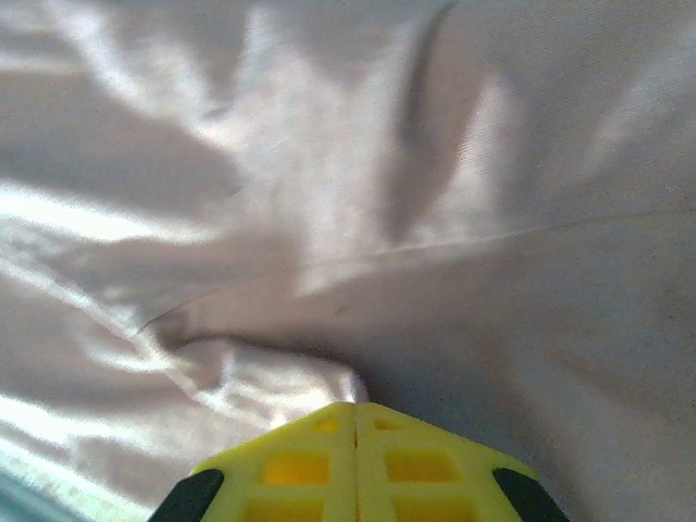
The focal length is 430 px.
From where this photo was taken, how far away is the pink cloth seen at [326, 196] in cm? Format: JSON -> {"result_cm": 14.0}
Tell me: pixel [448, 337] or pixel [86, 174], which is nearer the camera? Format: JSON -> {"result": "pixel [448, 337]"}
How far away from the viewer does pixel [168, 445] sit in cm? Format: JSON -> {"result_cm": 19.1}
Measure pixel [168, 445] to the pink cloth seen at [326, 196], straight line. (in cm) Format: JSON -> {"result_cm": 13.8}
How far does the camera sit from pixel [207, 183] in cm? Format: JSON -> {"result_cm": 16.2}
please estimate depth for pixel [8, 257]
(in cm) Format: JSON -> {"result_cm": 20.3}
